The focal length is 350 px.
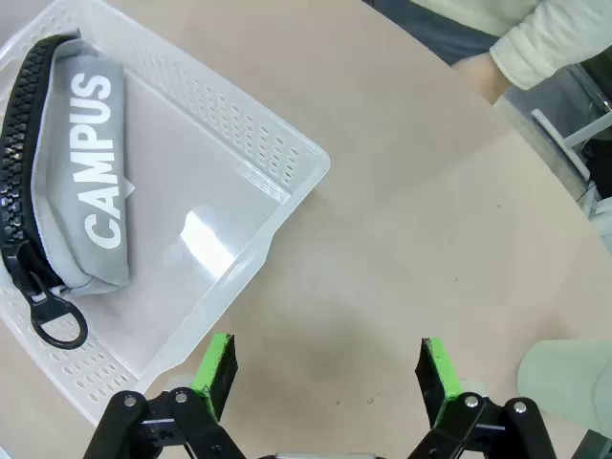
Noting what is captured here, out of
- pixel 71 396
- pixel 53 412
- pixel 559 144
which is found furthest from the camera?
pixel 559 144

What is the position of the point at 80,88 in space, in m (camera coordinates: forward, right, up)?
(0.238, -0.189, 0.131)

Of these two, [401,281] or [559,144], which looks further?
[559,144]

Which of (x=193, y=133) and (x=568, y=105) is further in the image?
(x=568, y=105)

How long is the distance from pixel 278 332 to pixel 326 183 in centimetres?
11.5

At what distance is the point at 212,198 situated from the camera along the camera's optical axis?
0.846ft

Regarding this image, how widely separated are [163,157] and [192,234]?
0.072 m

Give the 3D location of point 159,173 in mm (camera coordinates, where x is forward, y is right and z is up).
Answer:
(263, -114, 54)

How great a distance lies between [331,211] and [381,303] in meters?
0.076

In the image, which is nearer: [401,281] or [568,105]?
[401,281]

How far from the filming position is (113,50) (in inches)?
9.85

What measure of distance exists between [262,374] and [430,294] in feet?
0.444

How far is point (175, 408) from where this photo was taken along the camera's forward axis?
90 mm

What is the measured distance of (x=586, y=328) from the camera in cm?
22.9

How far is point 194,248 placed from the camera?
0.251m

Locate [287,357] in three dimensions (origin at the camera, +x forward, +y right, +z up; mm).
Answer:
(238, -9, -83)

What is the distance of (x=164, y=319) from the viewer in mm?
242

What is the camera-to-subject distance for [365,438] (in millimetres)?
226

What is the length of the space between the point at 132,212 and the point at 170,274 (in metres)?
0.062

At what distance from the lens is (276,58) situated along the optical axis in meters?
0.281

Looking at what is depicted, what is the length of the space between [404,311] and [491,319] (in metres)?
0.073

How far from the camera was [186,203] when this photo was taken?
25.8cm

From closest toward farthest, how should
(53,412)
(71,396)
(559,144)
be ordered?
(71,396) < (53,412) < (559,144)
